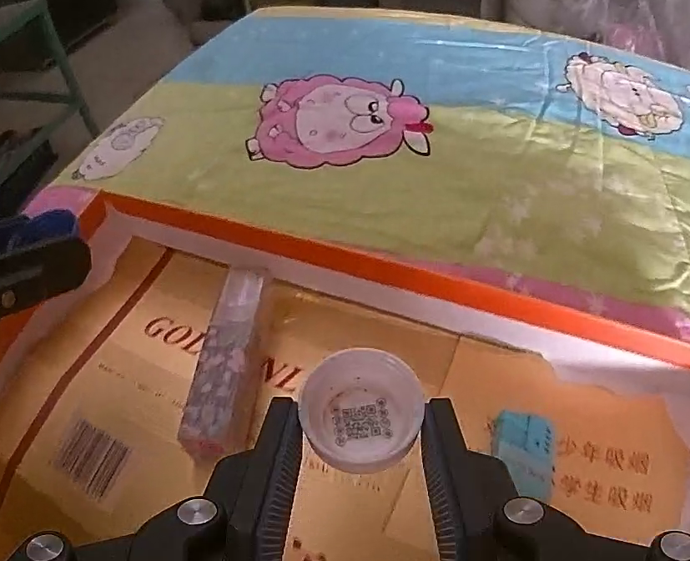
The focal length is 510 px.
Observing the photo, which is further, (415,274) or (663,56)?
(663,56)

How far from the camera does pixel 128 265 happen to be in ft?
0.815

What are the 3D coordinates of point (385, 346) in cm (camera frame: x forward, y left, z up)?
(20.2, -1.6, -2.6)

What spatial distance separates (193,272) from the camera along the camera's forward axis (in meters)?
0.239

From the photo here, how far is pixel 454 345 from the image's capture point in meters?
0.199

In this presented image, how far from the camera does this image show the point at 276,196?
0.888ft

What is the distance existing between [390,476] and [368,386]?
0.193 ft

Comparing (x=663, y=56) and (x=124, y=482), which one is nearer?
(x=124, y=482)

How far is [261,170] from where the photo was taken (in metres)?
0.286

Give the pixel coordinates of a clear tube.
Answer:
(225, 376)

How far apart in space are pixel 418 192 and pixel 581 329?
11.9 cm

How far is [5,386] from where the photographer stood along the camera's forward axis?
0.202m

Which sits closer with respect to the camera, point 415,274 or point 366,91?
point 415,274

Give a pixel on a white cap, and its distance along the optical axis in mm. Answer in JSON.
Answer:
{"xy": [360, 407], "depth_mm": 126}

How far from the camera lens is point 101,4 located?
85.89 inches

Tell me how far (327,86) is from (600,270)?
0.721ft

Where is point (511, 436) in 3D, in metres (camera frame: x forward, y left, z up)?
(0.162, -0.056, -0.053)

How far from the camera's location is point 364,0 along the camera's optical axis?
1.498 metres

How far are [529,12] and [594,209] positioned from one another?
4.564ft
